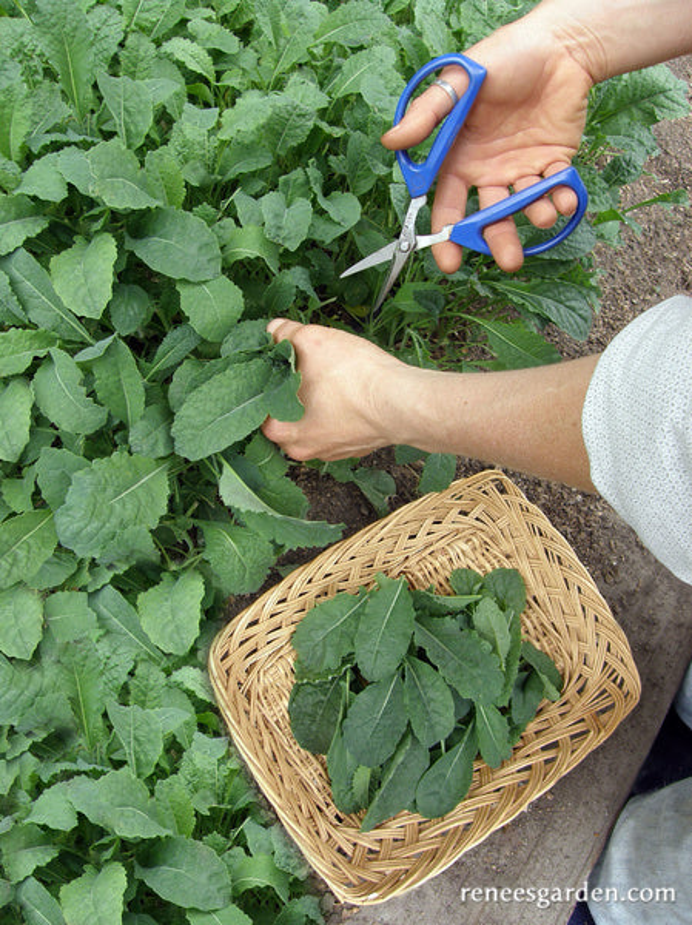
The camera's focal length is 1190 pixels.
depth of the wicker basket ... 35.8 inches
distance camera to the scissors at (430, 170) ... 29.7 inches
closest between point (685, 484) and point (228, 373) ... point (685, 484)
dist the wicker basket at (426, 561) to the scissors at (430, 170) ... 11.9 inches
